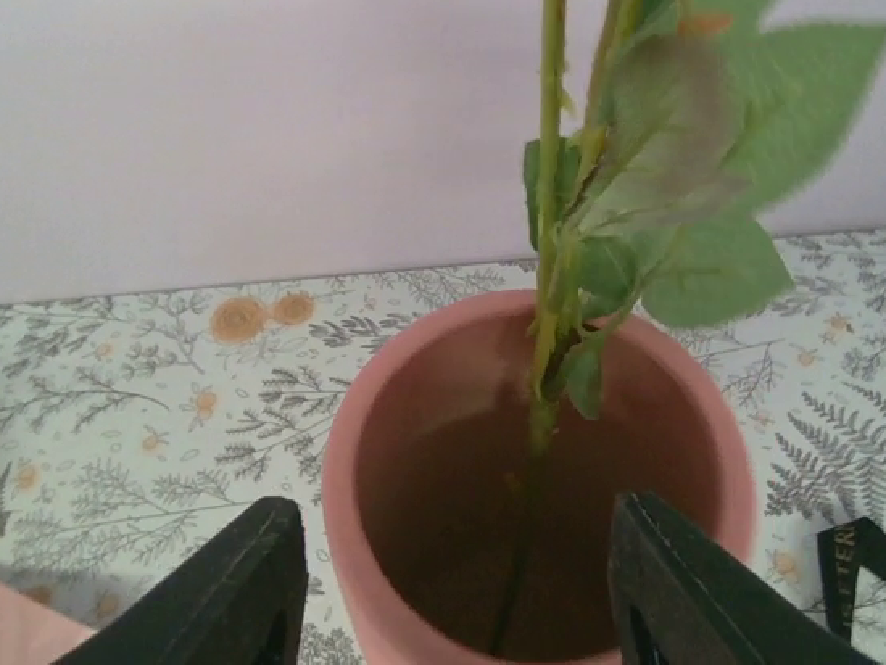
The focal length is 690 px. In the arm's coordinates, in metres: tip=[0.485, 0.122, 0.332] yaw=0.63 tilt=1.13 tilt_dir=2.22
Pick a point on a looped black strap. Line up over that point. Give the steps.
Looped black strap: pixel (859, 548)
Where the gripper would land: below the image
Gap right in the image ≈ 0.199 m
Gap up in the image ≈ 0.096 m
Image right, in the arm's axes = (cos(yaw), sin(yaw)) = (cos(0.63), sin(0.63)) = (0.808, 0.589)
Image up, in the arm's axes = (-sin(yaw), cos(yaw)) = (-0.589, 0.808)
Move = gap right × image right + gap up × image up = 0.199 × (0.808, 0.589) + 0.096 × (-0.589, 0.808) = (0.104, 0.195) m
Goal = tip + move = (0.485, 0.122) + (0.104, 0.195) = (0.589, 0.317) m
Distance to move = √(0.104² + 0.195²) = 0.221 m
Lined up before moving (within 0.02 m)? 0.221 ≥ 0.02, so no
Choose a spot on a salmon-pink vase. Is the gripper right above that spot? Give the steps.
Salmon-pink vase: pixel (427, 430)
Where the gripper would land: below the image
Gap right in the image ≈ -0.014 m
Gap up in the image ≈ 0.050 m
Image right, in the arm's axes = (cos(yaw), sin(yaw)) = (cos(0.63), sin(0.63)) = (0.808, 0.589)
Image up, in the arm's axes = (-sin(yaw), cos(yaw)) = (-0.589, 0.808)
Move = gap right × image right + gap up × image up = -0.014 × (0.808, 0.589) + 0.050 × (-0.589, 0.808) = (-0.041, 0.032) m
Goal = tip + move = (0.485, 0.122) + (-0.041, 0.032) = (0.444, 0.154) m
Distance to move = √((-0.041)² + 0.032²) = 0.052 m
Lined up (within 0.02 m)? 0.052 ≥ 0.02, so no
